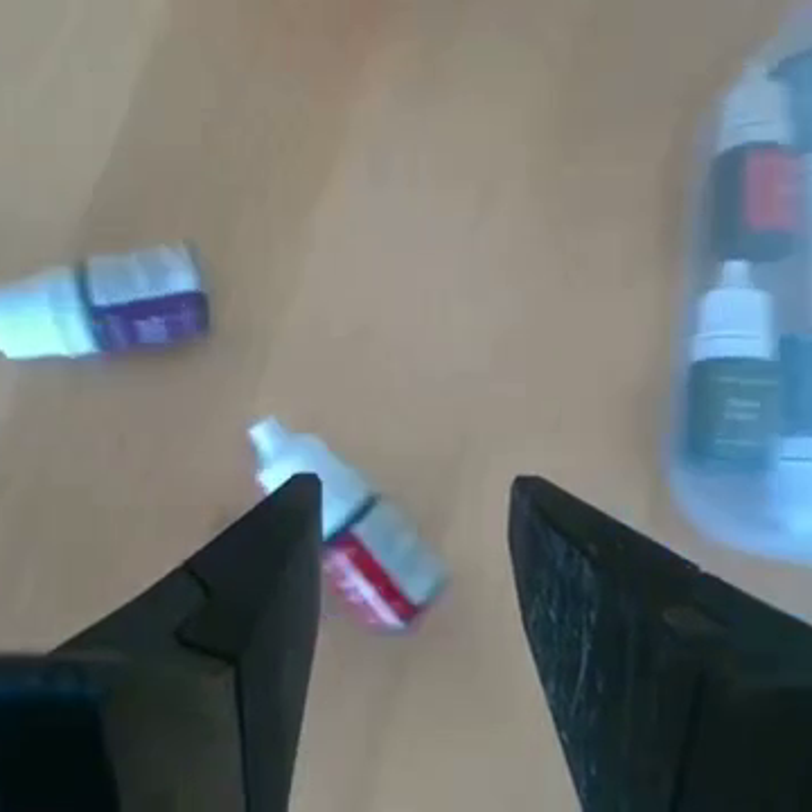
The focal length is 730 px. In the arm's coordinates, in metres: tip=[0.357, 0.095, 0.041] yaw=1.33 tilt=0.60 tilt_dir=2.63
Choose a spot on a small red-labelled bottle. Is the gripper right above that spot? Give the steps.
Small red-labelled bottle: at (377, 560)
Going straight down, the gripper lands at: (368, 540)
Gap right in the image ≈ 0.002 m
Gap up in the image ≈ -0.004 m
Image right, in the arm's axes = (cos(yaw), sin(yaw)) = (cos(1.33), sin(1.33)) = (0.238, 0.971)
Image up, in the arm's axes = (-sin(yaw), cos(yaw)) = (-0.971, 0.238)
Move = gap right * image right + gap up * image up = 0.002 * (0.238, 0.971) + (-0.004) * (-0.971, 0.238) = (0.004, 0.001) m
New position = tip + move = (0.357, 0.095) + (0.004, 0.001) = (0.361, 0.096) m
Distance to move = sqrt(0.004^2 + 0.001^2) = 0.004 m
Lined up (within 0.02 m)? 0.004 < 0.02, so yes
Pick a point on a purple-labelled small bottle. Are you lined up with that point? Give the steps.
Purple-labelled small bottle: at (122, 303)
Going straight down, the gripper lands at: (368, 540)
Gap right in the image ≈ -0.048 m
Gap up in the image ≈ 0.043 m
Image right, in the arm's axes = (cos(yaw), sin(yaw)) = (cos(1.33), sin(1.33)) = (0.238, 0.971)
Image up, in the arm's axes = (-sin(yaw), cos(yaw)) = (-0.971, 0.238)
Move = gap right * image right + gap up * image up = -0.048 * (0.238, 0.971) + 0.043 * (-0.971, 0.238) = (-0.053, -0.036) m
New position = tip + move = (0.357, 0.095) + (-0.053, -0.036) = (0.304, 0.059) m
Distance to move = sqrt((-0.053)^2 + (-0.036)^2) = 0.064 m
Lined up (within 0.02 m)? 0.064 >= 0.02, so no
